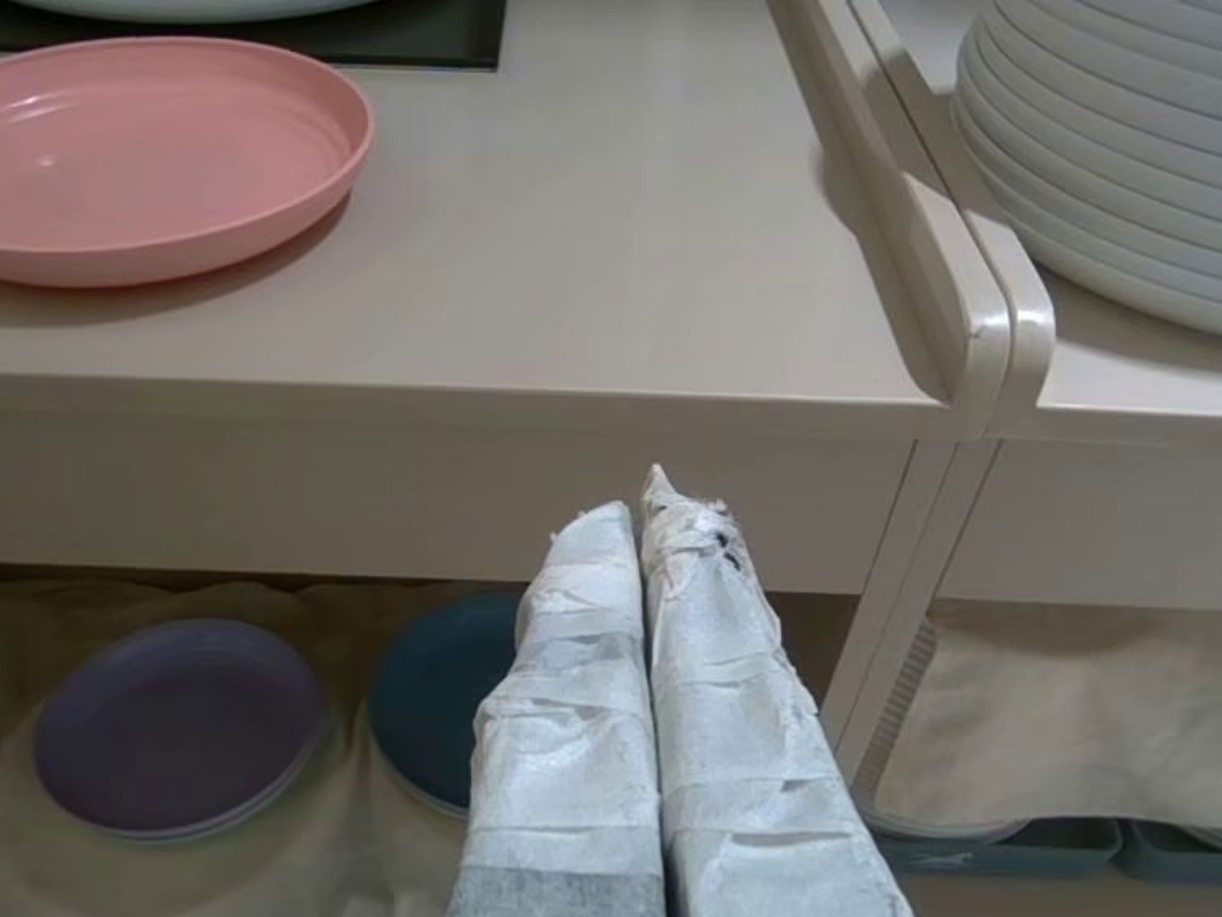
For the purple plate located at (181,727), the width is 18.9 cm.
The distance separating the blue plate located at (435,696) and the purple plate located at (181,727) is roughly 18.3 cm.
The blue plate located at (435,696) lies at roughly 75.2 cm from the camera.
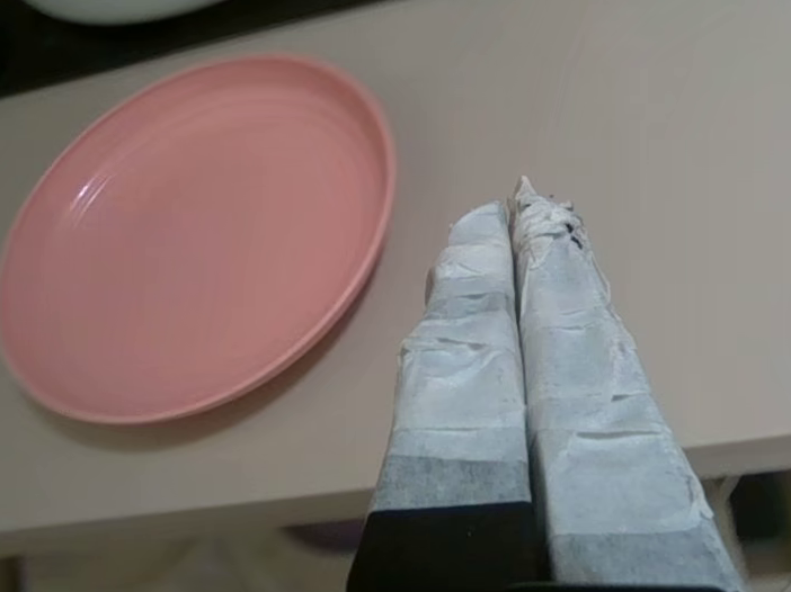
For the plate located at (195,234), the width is 19.3 cm.
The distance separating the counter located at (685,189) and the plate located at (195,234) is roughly 22.9 cm.
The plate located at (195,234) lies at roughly 35.5 cm from the camera.
